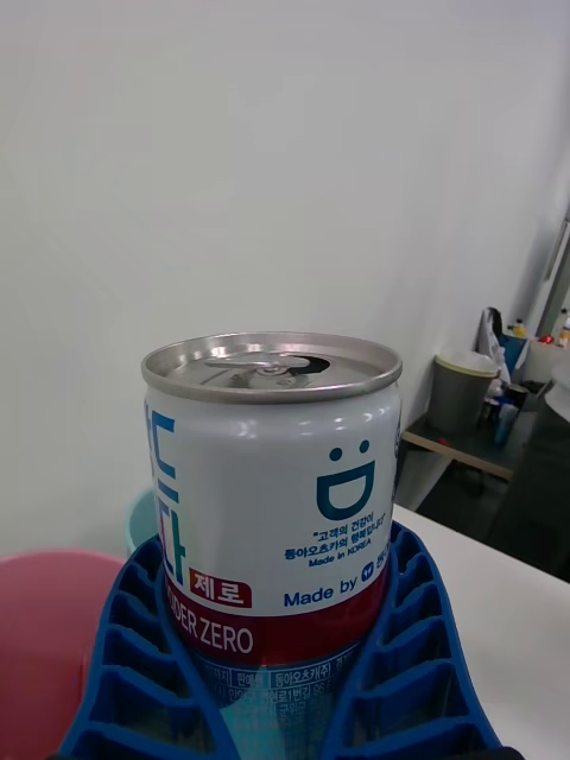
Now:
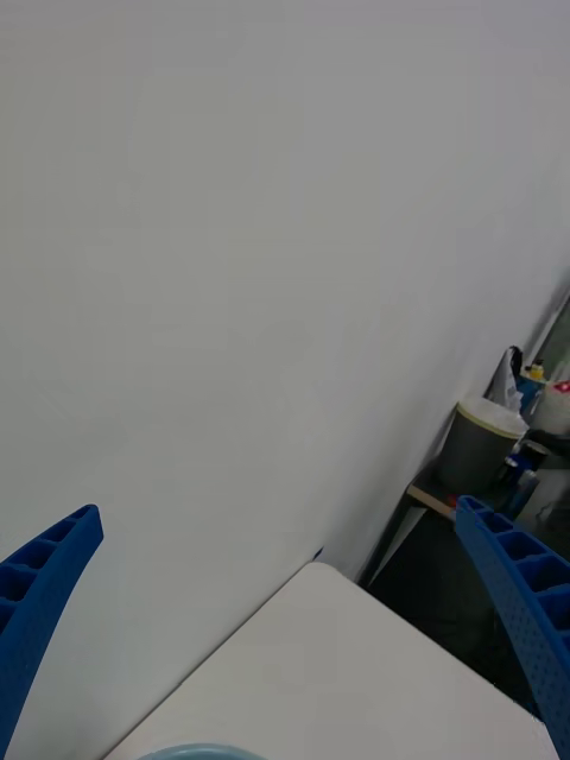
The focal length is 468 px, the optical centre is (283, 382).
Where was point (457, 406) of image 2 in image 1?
[435, 359]
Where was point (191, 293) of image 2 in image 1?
[176, 232]
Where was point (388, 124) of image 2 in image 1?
[279, 130]
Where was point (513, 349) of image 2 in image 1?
[491, 310]
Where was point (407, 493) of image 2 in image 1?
[403, 439]
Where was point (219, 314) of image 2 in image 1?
[194, 245]
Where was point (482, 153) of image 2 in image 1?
[370, 139]
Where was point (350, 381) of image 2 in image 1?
[303, 308]
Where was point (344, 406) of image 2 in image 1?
[303, 329]
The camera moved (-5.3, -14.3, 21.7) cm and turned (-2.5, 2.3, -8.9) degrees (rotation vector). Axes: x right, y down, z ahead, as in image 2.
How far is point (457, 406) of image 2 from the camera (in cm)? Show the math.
Same point in image 1: (435, 359)
Lens distortion: small
With the camera's turn undone = (435, 359) rotated by (2.5, -2.3, 8.9) degrees = (418, 361)
Disparity in y = 361 - 406 = -45 px
Pixels from centre = 361 - 382 = -21 px
Depth = (focal length · move down - pixels from centre · move ahead) / disparity = (468 · (-14.3) - (-21) · 21.7) / (-45) = (-6692.4 - (-455.7)) / (-45) = -6236.7 / (-45) = 138.6 cm
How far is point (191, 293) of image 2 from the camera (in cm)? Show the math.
Same point in image 1: (176, 232)
Lens distortion: small
With the camera's turn undone = (176, 232) rotated by (2.5, -2.3, 8.9) degrees = (181, 191)
Disparity in y = 191 - 293 = -102 px
Pixels from centre = 191 - 382 = -191 px
Depth = (focal length · move down - pixels from centre · move ahead) / disparity = (468 · (-14.3) - (-191) · 21.7) / (-102) = (-6692.4 - (-4144.7)) / (-102) = -2547.7 / (-102) = 25.0 cm
